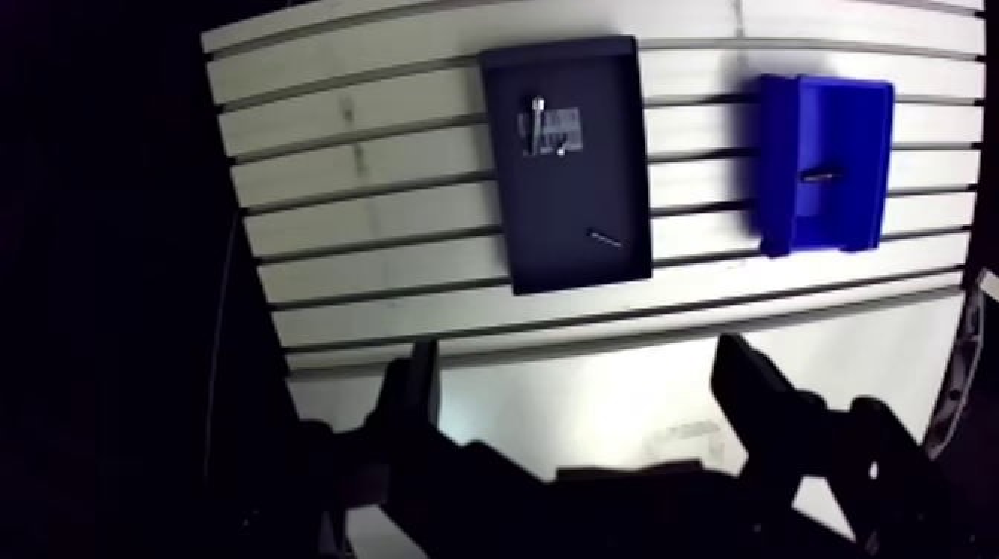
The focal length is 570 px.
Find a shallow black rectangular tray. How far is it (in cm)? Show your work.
Pixel: (573, 188)
Edge pixels: (495, 172), (645, 156)
Apparent span = √((645 - 495)² + (172 - 156)²) = 151 px
True span ≈ 12.8 cm
Depth = focal length × true span / apparent span = 570 × 12.8 / 151 = 48.3 cm
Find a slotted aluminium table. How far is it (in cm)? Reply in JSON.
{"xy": [373, 194], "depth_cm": 49.6}
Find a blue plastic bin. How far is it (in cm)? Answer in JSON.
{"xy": [857, 125], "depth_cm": 41.9}
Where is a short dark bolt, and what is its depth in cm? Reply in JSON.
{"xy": [818, 176], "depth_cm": 46.0}
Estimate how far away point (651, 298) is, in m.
0.528
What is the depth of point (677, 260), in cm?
51.7
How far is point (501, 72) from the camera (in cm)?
44.0
